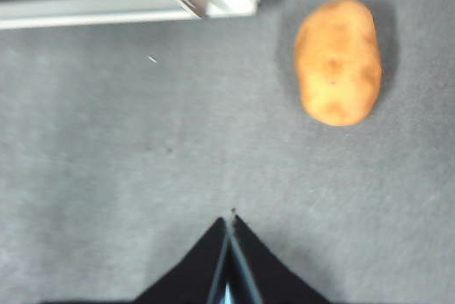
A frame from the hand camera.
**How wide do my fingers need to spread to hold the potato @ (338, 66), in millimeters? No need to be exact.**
60

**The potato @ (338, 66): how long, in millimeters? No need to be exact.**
93

